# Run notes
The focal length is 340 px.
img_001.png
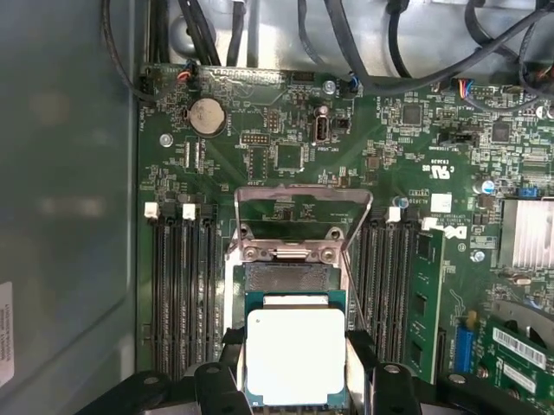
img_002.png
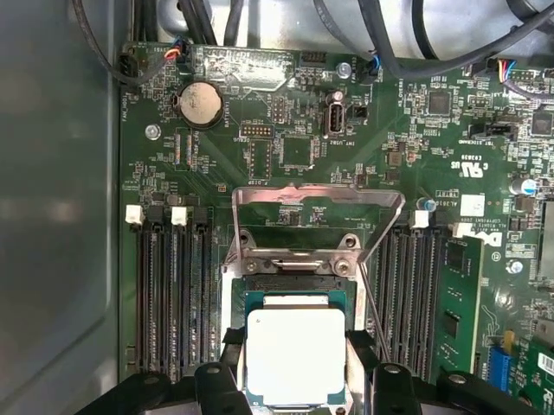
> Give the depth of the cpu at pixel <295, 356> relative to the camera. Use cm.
14.0 cm
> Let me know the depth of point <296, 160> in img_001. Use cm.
20.7 cm
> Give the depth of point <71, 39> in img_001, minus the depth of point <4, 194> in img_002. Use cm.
3.2 cm
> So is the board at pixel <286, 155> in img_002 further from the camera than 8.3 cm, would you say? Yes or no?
yes
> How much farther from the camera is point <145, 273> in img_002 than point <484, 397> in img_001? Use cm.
8.3 cm
